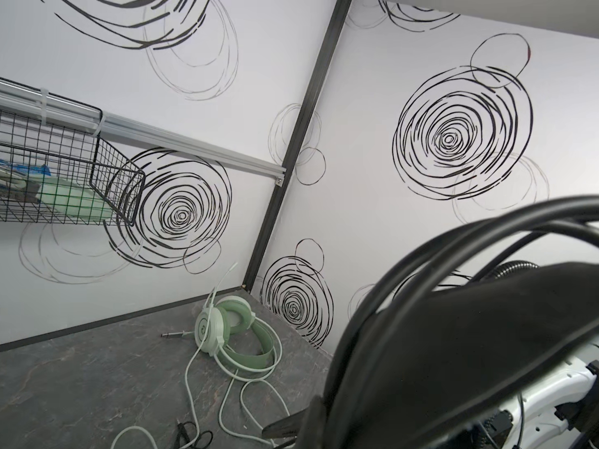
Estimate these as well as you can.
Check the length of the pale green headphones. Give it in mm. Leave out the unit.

235

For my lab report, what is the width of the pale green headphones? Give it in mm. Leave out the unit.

150

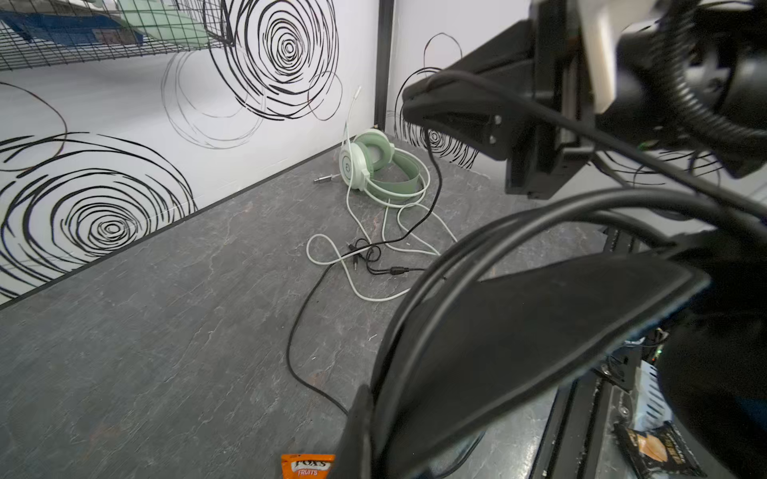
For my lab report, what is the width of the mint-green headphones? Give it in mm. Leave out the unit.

194

